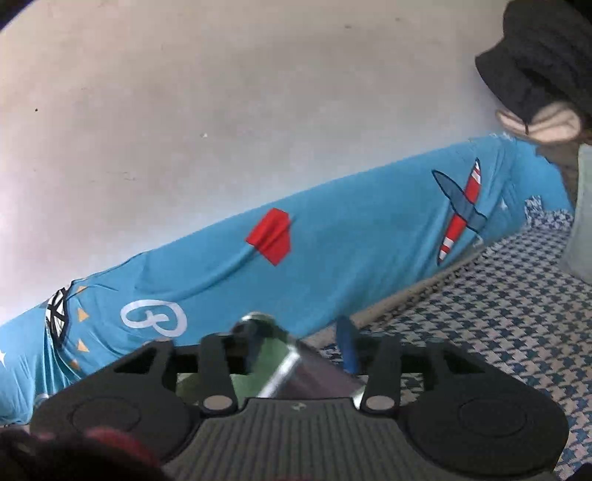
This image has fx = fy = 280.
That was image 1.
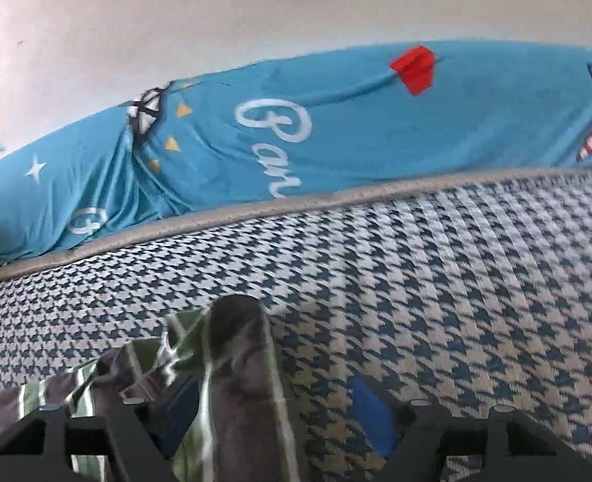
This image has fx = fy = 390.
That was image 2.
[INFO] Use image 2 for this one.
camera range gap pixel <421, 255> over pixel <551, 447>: 27.2 centimeters
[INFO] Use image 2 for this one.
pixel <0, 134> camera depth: 53.8 centimeters
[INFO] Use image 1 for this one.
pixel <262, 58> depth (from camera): 31.1 centimeters
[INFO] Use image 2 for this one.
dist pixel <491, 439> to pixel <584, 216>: 38.4 centimeters
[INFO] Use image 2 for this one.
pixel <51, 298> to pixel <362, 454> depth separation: 20.8 centimeters
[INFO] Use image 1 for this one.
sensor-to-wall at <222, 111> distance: 32.5 centimeters
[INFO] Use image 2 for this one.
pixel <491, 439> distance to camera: 6.8 centimeters
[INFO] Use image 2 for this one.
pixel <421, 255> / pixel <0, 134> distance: 70.8 centimeters
